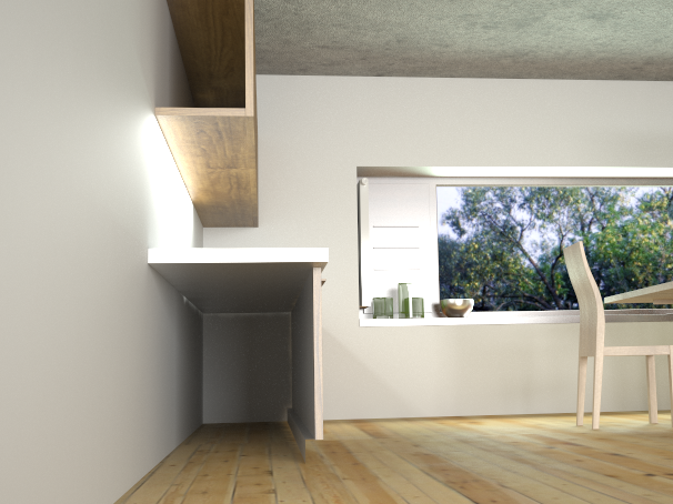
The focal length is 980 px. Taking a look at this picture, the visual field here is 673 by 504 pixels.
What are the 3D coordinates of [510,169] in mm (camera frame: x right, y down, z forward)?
(1285, -612, 7213)

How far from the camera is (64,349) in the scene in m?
2.10

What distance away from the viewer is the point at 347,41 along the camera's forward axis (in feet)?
20.9

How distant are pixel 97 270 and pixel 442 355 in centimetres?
468

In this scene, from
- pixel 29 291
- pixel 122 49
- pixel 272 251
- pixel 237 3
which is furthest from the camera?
pixel 237 3

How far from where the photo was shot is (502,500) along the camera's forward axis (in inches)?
102

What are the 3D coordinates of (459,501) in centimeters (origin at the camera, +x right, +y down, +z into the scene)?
(33, 66, 260)

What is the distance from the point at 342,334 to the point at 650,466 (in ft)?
12.3

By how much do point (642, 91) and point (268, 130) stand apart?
9.23ft

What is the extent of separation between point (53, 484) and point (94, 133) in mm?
907

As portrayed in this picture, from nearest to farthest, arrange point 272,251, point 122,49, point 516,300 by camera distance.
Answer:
point 122,49 → point 272,251 → point 516,300

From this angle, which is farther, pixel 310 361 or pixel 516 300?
pixel 516 300

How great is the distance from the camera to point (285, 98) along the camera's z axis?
7.07 meters

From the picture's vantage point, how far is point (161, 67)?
4129mm

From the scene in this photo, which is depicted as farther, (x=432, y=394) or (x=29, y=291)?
(x=432, y=394)

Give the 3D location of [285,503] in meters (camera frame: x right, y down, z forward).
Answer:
(-0.13, 0.67, 2.66)

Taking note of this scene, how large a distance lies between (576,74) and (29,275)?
5966 millimetres

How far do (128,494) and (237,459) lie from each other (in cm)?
109

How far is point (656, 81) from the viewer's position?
729cm

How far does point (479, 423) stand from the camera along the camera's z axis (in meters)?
5.97

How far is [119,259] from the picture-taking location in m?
2.89

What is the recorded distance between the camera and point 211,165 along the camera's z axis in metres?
4.84

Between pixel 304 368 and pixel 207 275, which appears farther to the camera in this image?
pixel 304 368
